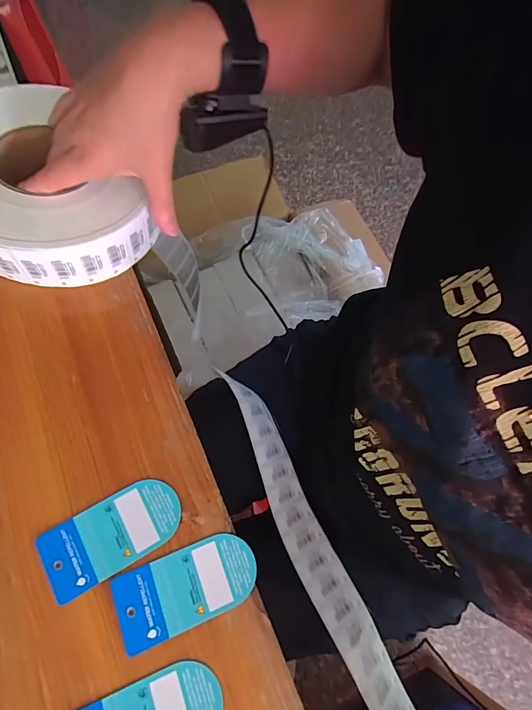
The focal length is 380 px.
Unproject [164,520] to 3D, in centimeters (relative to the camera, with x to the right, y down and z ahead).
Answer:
(-7.2, 11.7, 26.8)

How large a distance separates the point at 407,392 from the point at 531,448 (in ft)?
0.21

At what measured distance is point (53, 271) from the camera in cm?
30.4

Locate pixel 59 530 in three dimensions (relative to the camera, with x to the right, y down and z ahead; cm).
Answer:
(-14.2, 12.0, 25.7)

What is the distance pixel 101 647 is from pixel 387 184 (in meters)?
1.52

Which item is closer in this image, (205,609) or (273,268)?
(205,609)

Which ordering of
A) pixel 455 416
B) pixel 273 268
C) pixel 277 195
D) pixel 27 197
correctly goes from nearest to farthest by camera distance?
pixel 455 416 → pixel 27 197 → pixel 273 268 → pixel 277 195

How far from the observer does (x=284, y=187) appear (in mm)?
1355

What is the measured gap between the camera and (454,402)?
204 millimetres

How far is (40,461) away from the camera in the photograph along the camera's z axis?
0.27 metres

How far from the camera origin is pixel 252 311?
2.399 ft

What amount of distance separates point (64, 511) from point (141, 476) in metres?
0.06

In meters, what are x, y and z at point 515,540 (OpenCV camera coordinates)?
(0.123, 0.092, 0.191)

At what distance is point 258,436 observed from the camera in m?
0.37

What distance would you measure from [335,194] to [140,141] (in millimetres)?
1249

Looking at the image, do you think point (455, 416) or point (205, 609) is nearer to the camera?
point (455, 416)

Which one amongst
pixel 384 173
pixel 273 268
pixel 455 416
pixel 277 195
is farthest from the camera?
pixel 384 173

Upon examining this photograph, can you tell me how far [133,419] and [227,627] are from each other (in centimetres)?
15.7

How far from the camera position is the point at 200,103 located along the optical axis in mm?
287

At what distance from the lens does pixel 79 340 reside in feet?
1.02

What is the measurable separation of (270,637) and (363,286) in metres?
0.67

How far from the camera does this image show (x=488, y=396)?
0.19 m

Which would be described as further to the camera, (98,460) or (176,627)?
(98,460)
